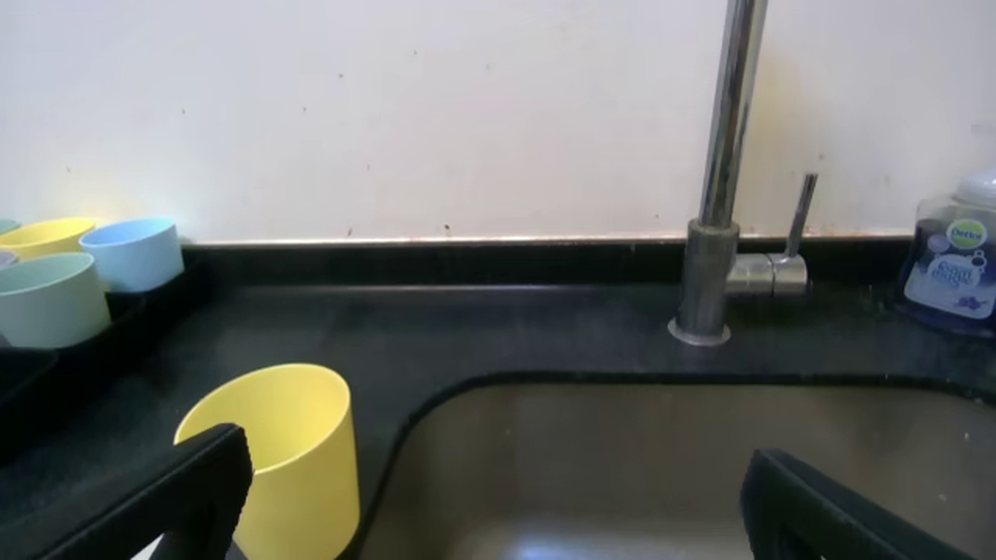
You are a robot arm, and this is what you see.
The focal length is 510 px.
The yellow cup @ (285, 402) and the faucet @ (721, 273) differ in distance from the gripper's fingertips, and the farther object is the faucet.
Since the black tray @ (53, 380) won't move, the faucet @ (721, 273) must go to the left in the image to meet it.
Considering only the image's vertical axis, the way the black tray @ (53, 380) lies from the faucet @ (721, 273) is down.
